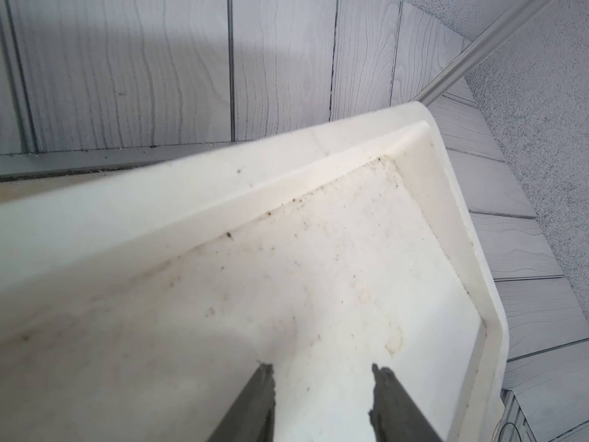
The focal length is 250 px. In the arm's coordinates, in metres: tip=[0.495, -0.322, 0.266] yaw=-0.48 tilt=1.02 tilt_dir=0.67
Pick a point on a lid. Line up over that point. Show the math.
Lid: pixel (337, 267)
Where the gripper would land: (301, 371)
Error right in the image ~ 0.021 m
Error up in the image ~ 0.045 m
Image right, in the arm's axes = (cos(yaw), sin(yaw)) = (cos(-0.48), sin(-0.48)) = (0.887, -0.462)
Image up, in the arm's axes = (-sin(yaw), cos(yaw)) = (0.462, 0.887)
Move = error right * image right + error up * image up = 0.021 * (0.887, -0.462) + 0.045 * (0.462, 0.887) = (0.039, 0.030) m
New position = tip + move = (0.495, -0.322) + (0.039, 0.030) = (0.534, -0.292) m
Distance to move = sqrt(0.039**2 + 0.030**2) = 0.049 m
Lined up before moving (within 0.02 m)? 0.049 >= 0.02, so no
